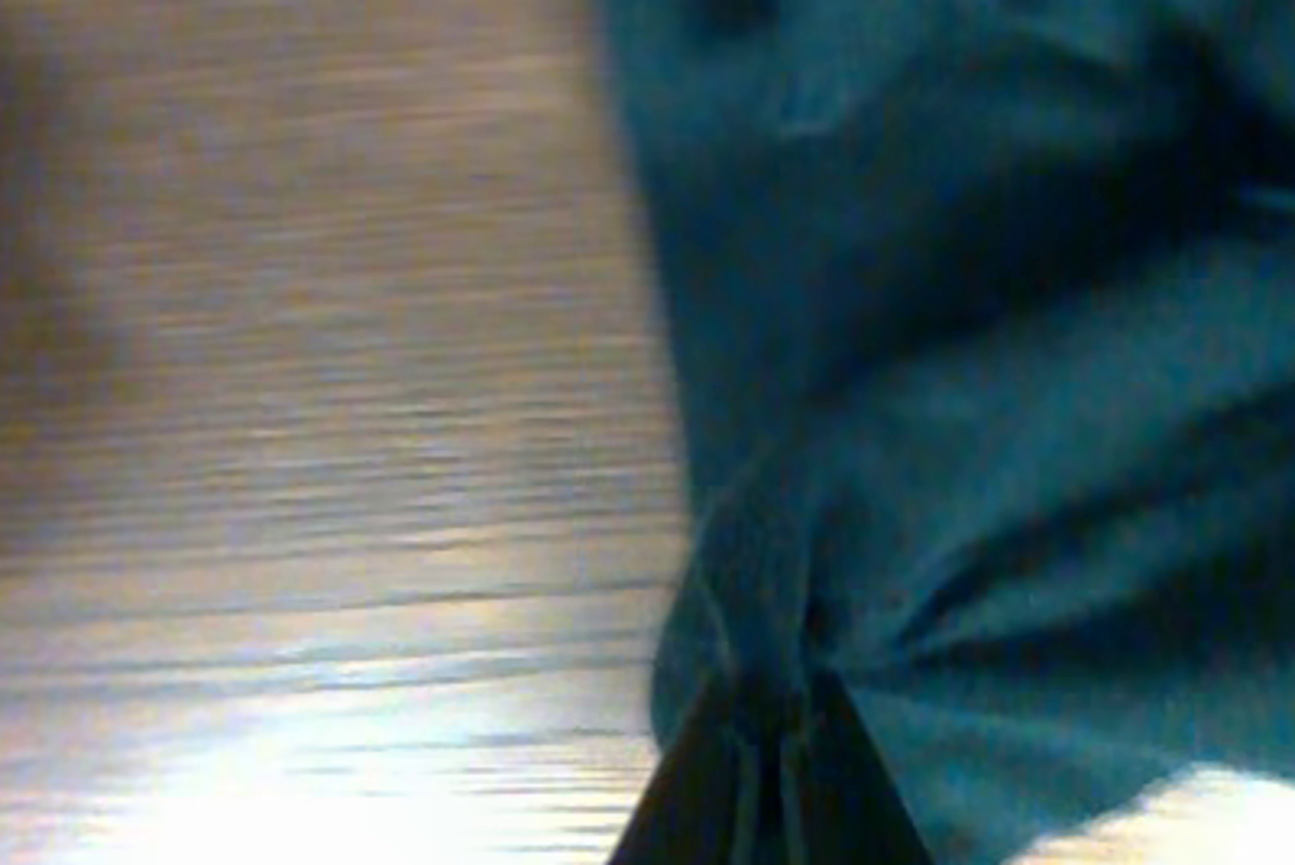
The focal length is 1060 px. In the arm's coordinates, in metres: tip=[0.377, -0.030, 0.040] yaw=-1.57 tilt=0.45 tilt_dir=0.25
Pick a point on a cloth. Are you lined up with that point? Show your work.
Cloth: pixel (1215, 95)
Going straight down, the gripper lands at: (819, 587)
Gap right in the picture ≈ 0.052 m
Gap up in the picture ≈ 0.067 m
Picture right, in the arm's axes = (cos(yaw), sin(yaw)) = (cos(-1.57), sin(-1.57)) = (0.001, -1.000)
Picture up, in the arm's axes = (-sin(yaw), cos(yaw)) = (1.000, 0.001)
Move = gap right × picture right + gap up × picture up = 0.052 × (0.001, -1.000) + 0.067 × (1.000, 0.001) = (0.067, -0.052) m
New position = tip + move = (0.377, -0.030) + (0.067, -0.052) = (0.444, -0.082) m
Length of the move = √(0.067² + (-0.052)²) = 0.085 m
Lined up (within 0.02 m)? 0.085 ≥ 0.02, so no
